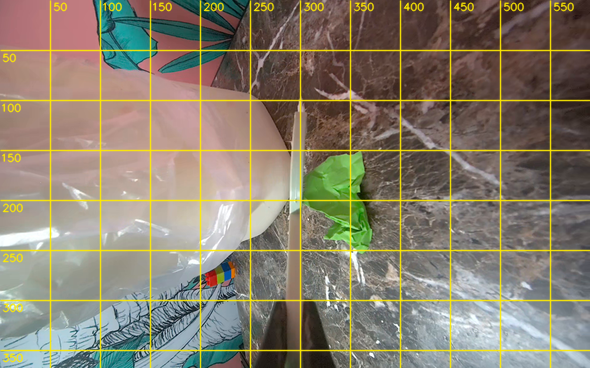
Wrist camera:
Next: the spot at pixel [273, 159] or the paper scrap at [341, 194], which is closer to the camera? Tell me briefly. The paper scrap at [341, 194], it seems.
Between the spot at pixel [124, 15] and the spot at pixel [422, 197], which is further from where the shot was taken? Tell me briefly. The spot at pixel [124, 15], by depth.
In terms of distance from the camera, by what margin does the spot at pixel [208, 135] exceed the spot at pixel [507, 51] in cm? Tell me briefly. Something like 6.9 cm.
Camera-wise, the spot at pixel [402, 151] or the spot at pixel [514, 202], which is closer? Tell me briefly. It's the spot at pixel [514, 202].
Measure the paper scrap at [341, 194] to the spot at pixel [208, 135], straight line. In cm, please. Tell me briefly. Straight line: 12.5 cm.
